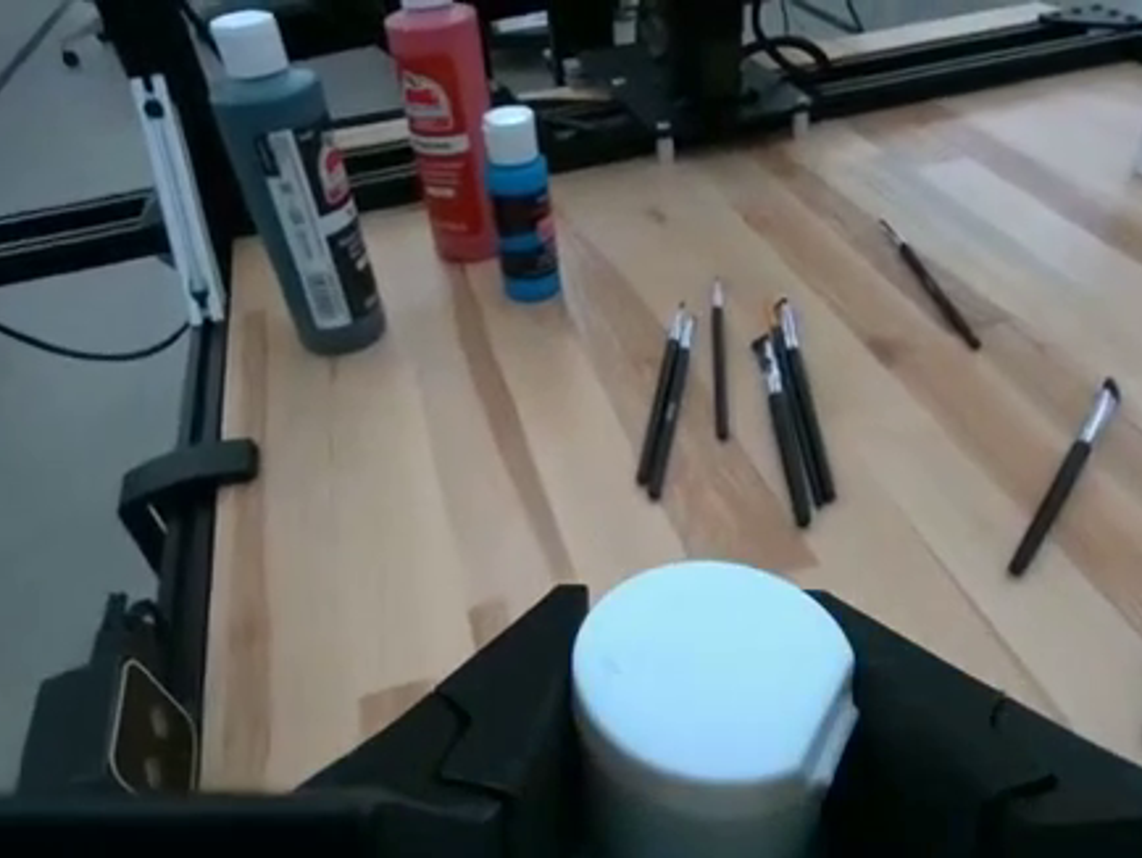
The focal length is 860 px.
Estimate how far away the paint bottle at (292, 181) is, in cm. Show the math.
Real span ≈ 4.8 cm
Opposite edges: (244, 197), (342, 165)
Apparent span = √((342 − 244)² + (197 − 165)²) = 103 px
Depth = focal length × real span / apparent span = 860 × 4.8 / 103 = 40.1 cm
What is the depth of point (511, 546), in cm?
34.9
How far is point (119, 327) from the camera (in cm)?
213.8
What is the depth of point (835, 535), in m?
0.34
